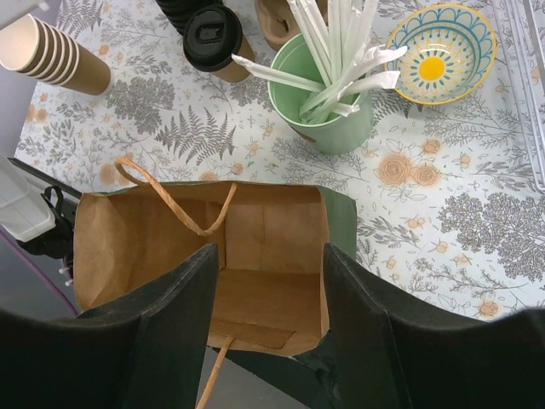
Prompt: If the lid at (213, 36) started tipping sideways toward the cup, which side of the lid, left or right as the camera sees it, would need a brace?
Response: Right.

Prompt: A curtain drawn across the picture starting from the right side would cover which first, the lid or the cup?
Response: The cup.

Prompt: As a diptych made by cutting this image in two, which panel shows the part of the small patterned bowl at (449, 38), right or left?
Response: Right.

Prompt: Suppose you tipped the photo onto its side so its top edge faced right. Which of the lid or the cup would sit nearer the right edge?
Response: The lid.

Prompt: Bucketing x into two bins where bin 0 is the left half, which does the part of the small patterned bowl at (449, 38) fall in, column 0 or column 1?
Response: Column 1.

